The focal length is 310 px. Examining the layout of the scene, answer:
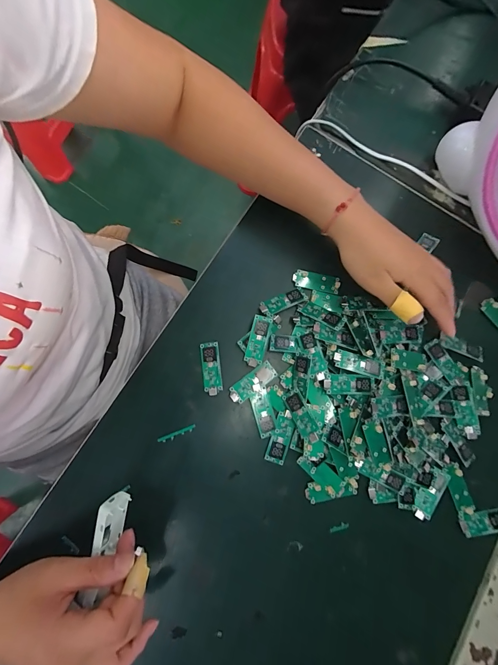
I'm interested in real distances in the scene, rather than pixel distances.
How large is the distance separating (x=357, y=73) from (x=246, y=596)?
59.2cm

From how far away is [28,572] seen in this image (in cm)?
21.8

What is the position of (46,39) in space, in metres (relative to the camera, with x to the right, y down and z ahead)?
(-0.105, -0.152, 0.161)

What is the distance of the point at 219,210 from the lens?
1.089 m

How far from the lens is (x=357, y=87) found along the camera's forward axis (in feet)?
1.272

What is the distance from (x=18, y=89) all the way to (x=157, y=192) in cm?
100.5

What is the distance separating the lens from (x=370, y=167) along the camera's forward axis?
1.221 feet

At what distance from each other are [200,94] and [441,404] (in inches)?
14.70

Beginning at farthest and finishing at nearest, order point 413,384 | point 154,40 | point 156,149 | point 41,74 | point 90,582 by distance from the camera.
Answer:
point 156,149
point 413,384
point 154,40
point 90,582
point 41,74

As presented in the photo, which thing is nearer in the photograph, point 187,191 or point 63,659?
point 63,659

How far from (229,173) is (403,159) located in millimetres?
212

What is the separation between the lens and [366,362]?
1.001 feet

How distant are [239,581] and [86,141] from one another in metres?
1.224

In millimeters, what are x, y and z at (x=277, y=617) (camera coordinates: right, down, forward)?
(27, 264, 286)

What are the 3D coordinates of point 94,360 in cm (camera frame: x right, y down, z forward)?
(-17.3, 3.2, 34.6)

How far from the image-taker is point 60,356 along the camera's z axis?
0.962ft

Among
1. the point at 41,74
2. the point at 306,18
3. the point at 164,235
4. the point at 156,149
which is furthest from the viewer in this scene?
the point at 164,235

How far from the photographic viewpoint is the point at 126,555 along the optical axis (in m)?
0.228

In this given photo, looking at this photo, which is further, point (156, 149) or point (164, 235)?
point (164, 235)

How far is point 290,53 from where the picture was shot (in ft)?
2.245

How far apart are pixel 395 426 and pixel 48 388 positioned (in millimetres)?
336

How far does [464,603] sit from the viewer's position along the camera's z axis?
0.949 feet

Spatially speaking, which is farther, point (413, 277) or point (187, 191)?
point (187, 191)
